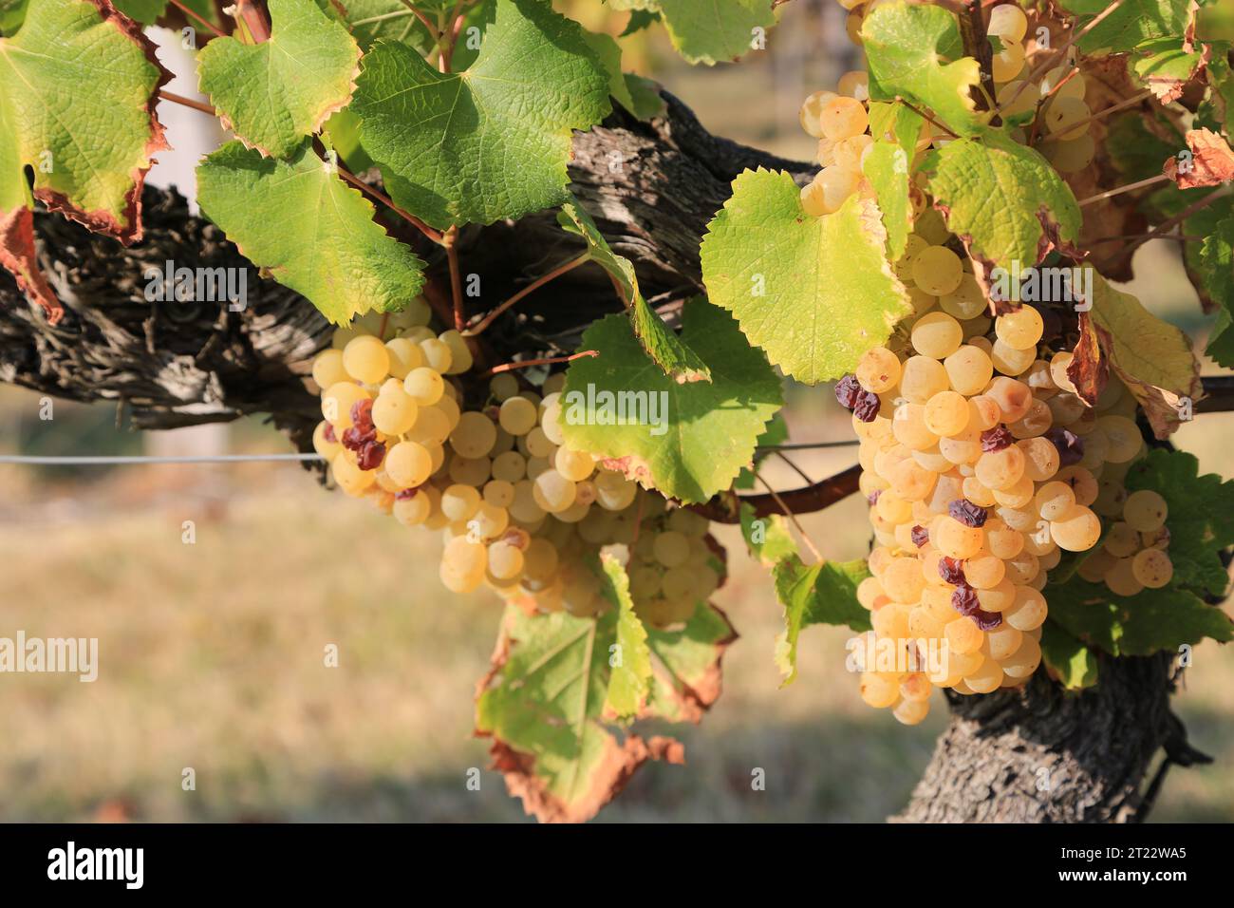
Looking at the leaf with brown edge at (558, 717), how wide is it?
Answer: Probably around 9.1cm.
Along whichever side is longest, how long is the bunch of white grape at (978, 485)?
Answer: around 15.2cm
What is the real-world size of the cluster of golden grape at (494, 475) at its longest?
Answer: About 16.2cm, I think.
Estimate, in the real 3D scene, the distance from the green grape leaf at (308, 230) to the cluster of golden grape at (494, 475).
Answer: My estimate is 12.2cm.
